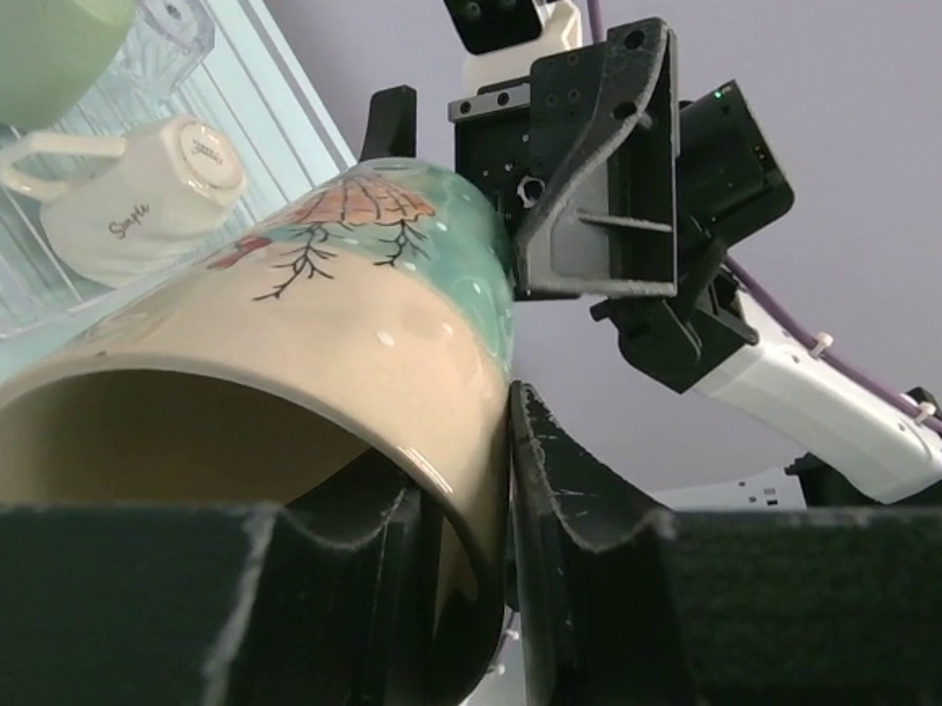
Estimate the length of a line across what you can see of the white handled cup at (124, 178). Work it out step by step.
Real size ≈ 12.4 cm
Endpoints: (47, 238), (199, 121)
Size in pixels = √((199 - 47)² + (238 - 121)²) = 192 px
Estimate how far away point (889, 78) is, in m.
0.62
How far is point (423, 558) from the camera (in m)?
0.08
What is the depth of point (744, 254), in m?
0.72
